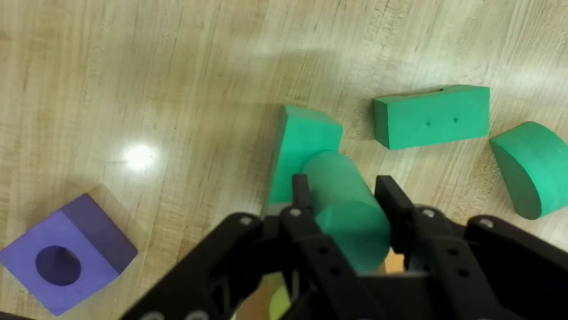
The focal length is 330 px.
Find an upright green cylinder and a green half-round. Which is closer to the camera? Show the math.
Upright green cylinder: at (355, 233), depth ≈ 13.8 cm
Green half-round: at (542, 164), depth ≈ 25.3 cm
Compare the depths: 13.8 < 25.3
Closer: upright green cylinder
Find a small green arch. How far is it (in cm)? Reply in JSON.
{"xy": [439, 120], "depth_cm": 24.4}
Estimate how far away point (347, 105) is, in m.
0.279
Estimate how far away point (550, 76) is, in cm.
27.2
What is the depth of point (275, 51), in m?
0.270
